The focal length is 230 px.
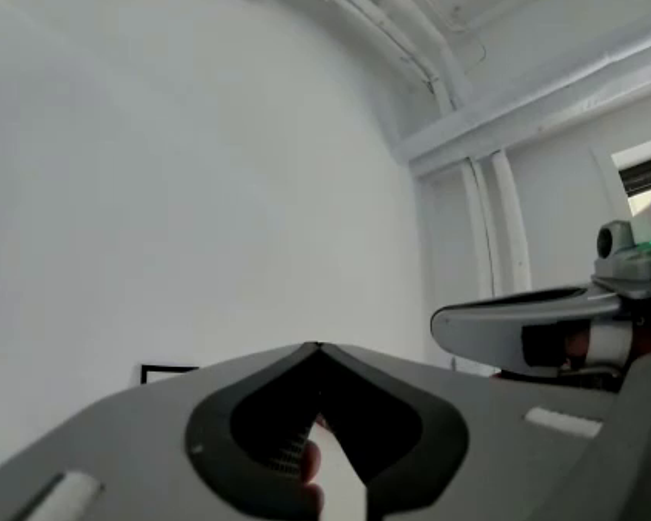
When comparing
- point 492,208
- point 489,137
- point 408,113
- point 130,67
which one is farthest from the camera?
point 408,113

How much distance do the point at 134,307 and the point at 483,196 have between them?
169.5cm

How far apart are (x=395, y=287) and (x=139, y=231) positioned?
111.6 centimetres

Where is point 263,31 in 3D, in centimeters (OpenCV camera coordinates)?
(-32.6, -120.0, 86.6)

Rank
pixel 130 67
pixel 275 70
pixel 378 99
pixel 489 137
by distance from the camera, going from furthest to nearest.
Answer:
1. pixel 378 99
2. pixel 489 137
3. pixel 275 70
4. pixel 130 67

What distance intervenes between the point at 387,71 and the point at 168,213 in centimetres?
205.6

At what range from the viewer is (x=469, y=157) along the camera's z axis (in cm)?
123.5

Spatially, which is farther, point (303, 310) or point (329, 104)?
point (329, 104)

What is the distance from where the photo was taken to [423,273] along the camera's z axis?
138.6 centimetres

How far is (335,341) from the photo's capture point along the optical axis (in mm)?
918

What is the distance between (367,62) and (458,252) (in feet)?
5.21

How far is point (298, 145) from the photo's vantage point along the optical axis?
0.92 meters

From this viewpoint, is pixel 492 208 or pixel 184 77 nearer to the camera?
pixel 184 77

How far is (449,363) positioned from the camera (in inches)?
58.70

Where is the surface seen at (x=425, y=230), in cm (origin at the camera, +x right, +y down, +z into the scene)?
(65.6, -18.9, 146.8)

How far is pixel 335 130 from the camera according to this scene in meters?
1.07

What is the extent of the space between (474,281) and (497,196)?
1.835 ft

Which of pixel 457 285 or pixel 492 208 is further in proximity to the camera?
pixel 457 285

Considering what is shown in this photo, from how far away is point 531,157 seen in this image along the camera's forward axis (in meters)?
1.11

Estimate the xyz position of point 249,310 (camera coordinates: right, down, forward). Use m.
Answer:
(-0.242, 0.164, 0.727)

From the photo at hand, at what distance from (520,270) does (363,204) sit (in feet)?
2.99

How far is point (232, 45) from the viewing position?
0.76m

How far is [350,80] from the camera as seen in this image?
48.53 inches
